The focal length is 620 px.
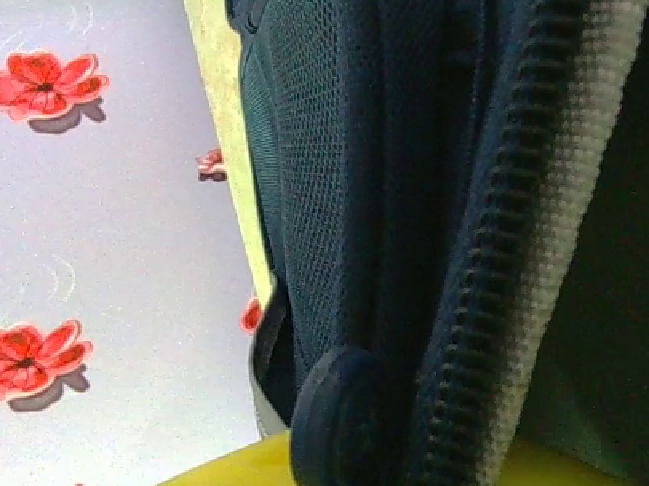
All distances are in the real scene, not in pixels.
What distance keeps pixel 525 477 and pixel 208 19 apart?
0.535 metres

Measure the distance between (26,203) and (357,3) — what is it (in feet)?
2.099

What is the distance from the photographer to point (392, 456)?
6.5 centimetres

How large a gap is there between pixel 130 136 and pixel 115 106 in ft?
0.115

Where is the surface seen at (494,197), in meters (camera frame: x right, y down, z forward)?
(0.015, -0.004, 0.055)

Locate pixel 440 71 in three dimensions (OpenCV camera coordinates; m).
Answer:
(0.015, -0.022, 0.076)

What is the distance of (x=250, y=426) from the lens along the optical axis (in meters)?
0.708

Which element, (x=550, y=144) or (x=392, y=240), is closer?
(x=550, y=144)

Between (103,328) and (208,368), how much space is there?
11.7 cm

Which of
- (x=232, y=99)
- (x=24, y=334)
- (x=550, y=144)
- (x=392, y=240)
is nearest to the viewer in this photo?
(x=550, y=144)

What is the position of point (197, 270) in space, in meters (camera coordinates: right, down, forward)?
(-0.137, 0.030, 0.694)

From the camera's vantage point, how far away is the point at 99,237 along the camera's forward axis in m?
0.663

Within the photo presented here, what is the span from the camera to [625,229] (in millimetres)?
76

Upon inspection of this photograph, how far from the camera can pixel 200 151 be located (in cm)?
69.7

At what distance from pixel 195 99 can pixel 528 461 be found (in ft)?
2.197

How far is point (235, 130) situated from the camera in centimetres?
54.8

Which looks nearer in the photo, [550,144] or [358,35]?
[550,144]

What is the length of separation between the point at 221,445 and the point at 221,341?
0.112 meters

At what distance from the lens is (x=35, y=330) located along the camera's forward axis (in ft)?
2.106

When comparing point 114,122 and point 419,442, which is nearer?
point 419,442

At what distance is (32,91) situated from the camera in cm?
64.3

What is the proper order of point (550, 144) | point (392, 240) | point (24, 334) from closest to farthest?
point (550, 144), point (392, 240), point (24, 334)

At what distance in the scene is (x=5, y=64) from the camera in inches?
25.00
